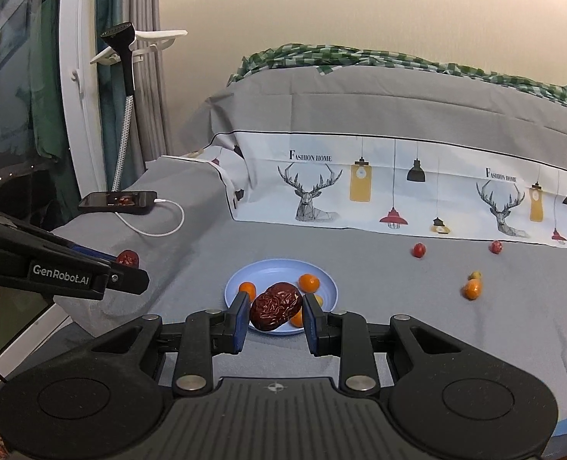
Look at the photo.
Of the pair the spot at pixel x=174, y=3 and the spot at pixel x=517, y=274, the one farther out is the spot at pixel x=174, y=3.
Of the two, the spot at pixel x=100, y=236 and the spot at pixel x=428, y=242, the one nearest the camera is the spot at pixel x=100, y=236.
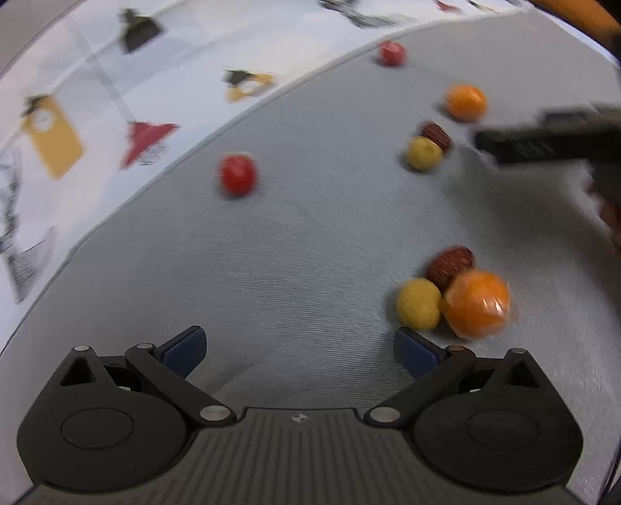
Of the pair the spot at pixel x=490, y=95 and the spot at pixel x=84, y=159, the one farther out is the spot at pixel x=84, y=159.
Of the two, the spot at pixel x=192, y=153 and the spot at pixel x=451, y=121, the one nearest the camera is the spot at pixel x=451, y=121.
